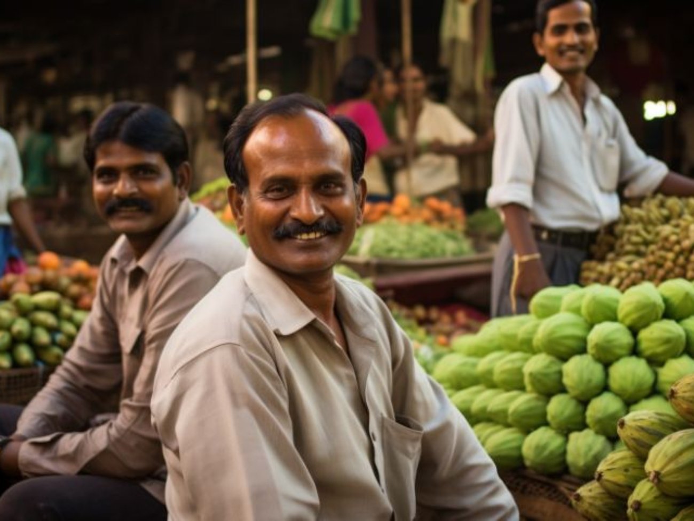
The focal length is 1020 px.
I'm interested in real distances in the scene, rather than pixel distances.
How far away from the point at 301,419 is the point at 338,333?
0.31 meters

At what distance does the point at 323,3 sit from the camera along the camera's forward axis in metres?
8.94

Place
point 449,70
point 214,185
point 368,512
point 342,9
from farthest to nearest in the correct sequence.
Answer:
point 449,70, point 342,9, point 214,185, point 368,512

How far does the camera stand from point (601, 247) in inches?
170

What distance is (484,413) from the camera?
3.21 m

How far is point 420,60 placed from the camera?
47.1 ft

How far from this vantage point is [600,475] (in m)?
2.40

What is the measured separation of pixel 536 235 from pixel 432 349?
0.83m

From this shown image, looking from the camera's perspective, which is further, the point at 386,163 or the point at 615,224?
the point at 386,163

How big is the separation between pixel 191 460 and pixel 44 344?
256 cm

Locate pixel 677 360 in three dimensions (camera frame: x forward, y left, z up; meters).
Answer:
(2.84, -0.92, -0.28)

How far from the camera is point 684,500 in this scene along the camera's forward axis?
2166mm

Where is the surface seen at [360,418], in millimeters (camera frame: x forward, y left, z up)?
(2119, -28, -327)

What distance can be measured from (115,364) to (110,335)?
4.1 inches

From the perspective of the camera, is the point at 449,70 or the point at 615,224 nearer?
the point at 615,224

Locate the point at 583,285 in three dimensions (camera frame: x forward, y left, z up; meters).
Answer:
(4.24, -0.98, -0.10)

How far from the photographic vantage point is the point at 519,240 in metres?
4.18

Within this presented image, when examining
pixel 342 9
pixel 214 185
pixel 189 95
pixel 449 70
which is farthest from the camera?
pixel 189 95

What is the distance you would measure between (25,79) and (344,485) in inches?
603

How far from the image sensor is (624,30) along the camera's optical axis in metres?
12.4

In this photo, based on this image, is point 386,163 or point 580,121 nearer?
point 580,121

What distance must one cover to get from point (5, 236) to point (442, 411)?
14.7 feet

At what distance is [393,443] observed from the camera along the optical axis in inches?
86.4
